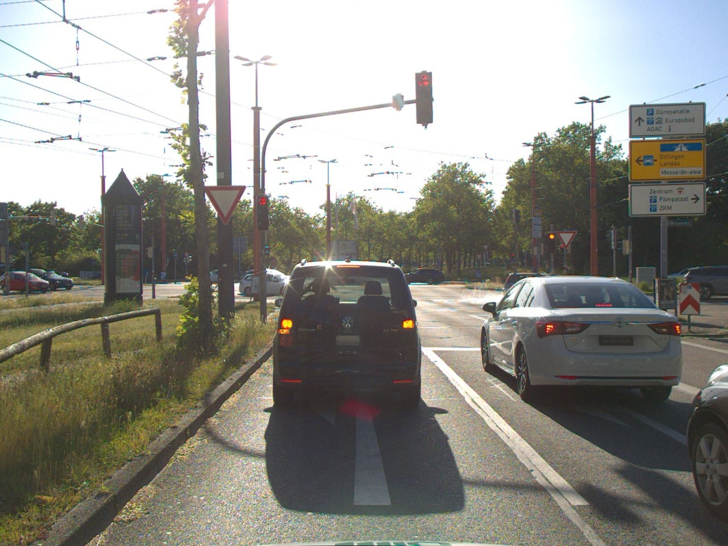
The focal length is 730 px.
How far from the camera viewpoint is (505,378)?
35.1ft

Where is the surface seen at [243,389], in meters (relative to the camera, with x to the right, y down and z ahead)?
(-1.57, 1.44, 9.55)

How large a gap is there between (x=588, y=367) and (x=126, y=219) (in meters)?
24.9

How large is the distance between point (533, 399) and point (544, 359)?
702mm

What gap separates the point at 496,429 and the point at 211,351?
570 cm

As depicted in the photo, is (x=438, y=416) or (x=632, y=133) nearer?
(x=438, y=416)

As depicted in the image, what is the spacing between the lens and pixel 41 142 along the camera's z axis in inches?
860

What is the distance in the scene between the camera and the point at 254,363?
36.6 ft

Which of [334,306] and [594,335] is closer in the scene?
[594,335]

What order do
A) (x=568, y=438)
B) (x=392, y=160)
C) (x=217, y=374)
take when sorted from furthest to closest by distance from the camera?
(x=392, y=160), (x=217, y=374), (x=568, y=438)

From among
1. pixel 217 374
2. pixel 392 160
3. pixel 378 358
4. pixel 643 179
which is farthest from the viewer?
pixel 392 160

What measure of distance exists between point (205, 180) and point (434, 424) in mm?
6723

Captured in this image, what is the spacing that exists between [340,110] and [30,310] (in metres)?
15.1

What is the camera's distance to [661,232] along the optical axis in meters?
72.1

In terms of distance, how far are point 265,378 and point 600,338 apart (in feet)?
15.6

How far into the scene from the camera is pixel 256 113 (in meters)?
39.8

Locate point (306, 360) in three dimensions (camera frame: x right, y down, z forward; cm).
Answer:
(-62, 91, 802)

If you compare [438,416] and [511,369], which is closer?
[438,416]

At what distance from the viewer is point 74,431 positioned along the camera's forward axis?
20.1ft

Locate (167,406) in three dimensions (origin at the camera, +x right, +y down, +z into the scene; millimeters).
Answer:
(-2008, 1307, 7496)

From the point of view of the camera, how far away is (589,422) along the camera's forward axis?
7721 mm

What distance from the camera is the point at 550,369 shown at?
8362mm

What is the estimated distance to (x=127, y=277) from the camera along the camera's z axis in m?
29.7
